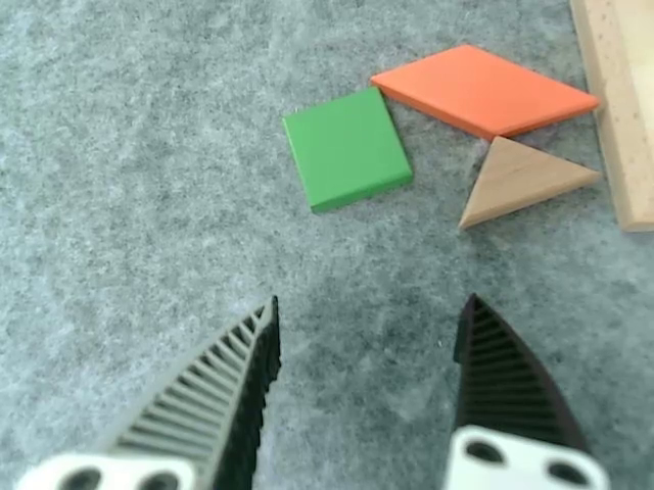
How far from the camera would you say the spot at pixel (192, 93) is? 15.8 centimetres
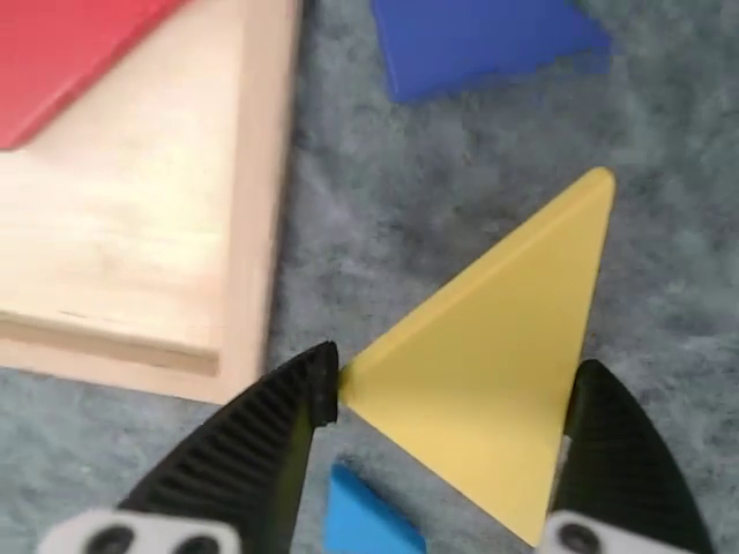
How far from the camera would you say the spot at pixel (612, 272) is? 14.3 centimetres
